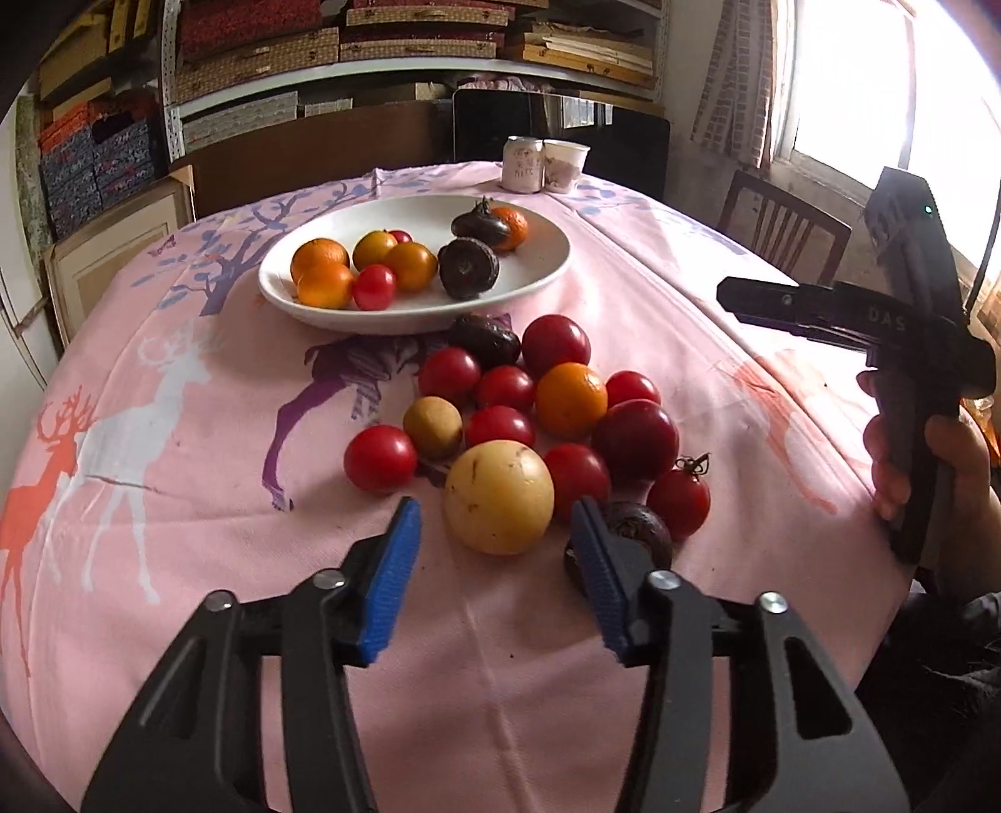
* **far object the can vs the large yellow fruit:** the can
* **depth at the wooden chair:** 27 inches
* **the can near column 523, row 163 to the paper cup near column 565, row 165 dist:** 3 inches
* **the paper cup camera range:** 20 inches
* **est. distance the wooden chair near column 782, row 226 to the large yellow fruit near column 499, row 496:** 41 inches
